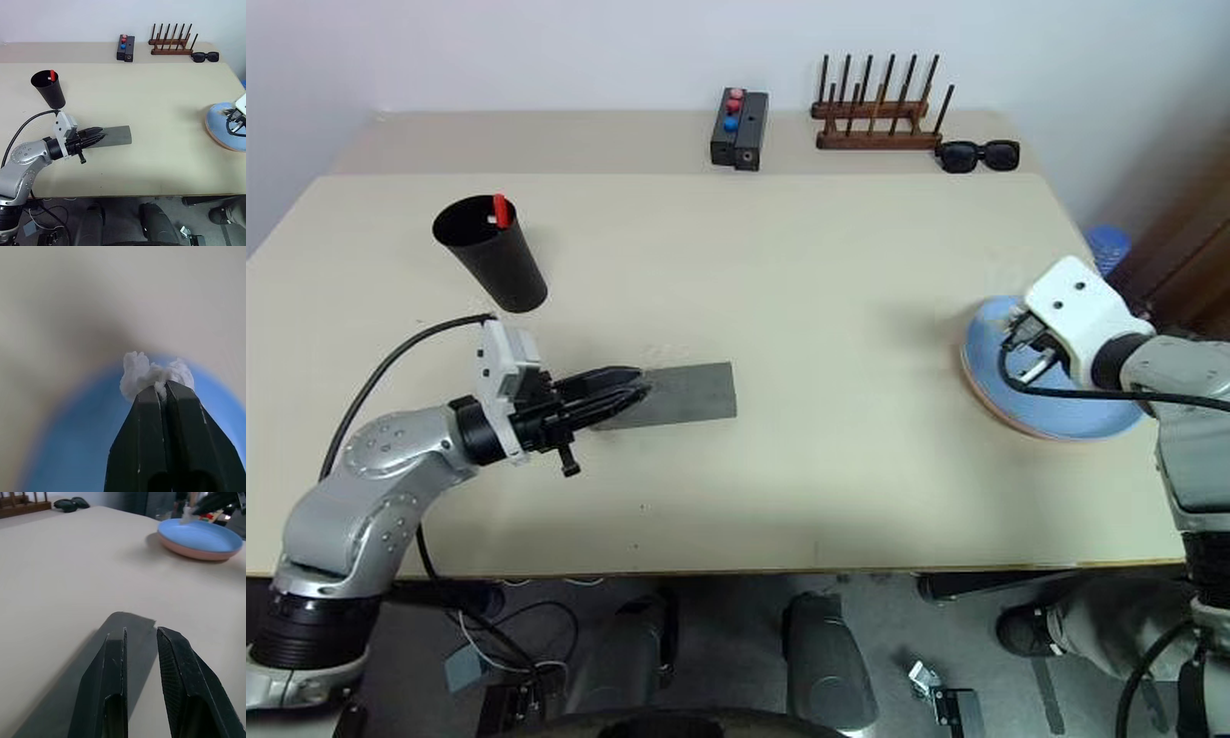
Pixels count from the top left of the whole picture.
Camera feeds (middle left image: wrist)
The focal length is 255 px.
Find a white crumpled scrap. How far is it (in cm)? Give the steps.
Position in the image: (146, 373)
Opposite edges: (122, 377), (192, 377)
Apparent span = 192 - 122 = 70 px
Physical span ≈ 3.1 cm
Depth = focal length × physical span / apparent span = 255 × 3.1 / 70 = 11.3 cm
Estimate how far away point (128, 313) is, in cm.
21.7
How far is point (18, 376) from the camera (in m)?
0.153
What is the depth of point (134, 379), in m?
0.110
